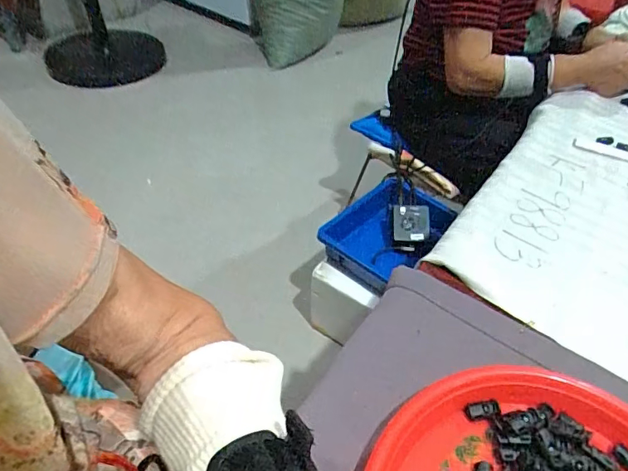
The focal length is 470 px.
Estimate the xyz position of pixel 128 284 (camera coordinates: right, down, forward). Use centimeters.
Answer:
(-10.1, 2.7, 26.9)

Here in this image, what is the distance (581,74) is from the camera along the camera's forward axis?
789 millimetres

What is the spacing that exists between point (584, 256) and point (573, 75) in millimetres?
440

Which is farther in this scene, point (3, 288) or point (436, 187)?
point (436, 187)

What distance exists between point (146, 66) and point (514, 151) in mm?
1593

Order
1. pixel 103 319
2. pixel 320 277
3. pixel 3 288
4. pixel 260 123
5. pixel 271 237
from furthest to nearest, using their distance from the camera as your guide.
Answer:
pixel 260 123 → pixel 271 237 → pixel 320 277 → pixel 103 319 → pixel 3 288

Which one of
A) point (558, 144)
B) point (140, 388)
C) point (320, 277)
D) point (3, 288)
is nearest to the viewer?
point (3, 288)

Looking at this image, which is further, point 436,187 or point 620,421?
point 436,187

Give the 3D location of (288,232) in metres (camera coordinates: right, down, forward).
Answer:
(-0.067, -0.008, 1.286)

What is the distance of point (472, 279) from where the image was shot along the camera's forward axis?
48.0 cm

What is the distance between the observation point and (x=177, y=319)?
0.29m

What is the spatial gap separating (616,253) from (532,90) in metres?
0.43

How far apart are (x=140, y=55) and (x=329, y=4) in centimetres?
73.7

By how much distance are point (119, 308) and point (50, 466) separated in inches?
3.02

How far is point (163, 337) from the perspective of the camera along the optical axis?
0.28 m

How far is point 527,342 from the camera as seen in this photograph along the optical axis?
425 millimetres

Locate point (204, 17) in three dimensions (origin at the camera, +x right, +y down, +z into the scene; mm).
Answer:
(-498, -1002, 2229)

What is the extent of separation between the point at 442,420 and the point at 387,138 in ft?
2.71

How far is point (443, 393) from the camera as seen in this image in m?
0.37

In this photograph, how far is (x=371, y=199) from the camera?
99.9cm

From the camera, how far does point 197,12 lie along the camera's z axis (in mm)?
2212

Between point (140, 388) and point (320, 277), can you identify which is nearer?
point (140, 388)

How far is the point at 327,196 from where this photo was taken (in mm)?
1371
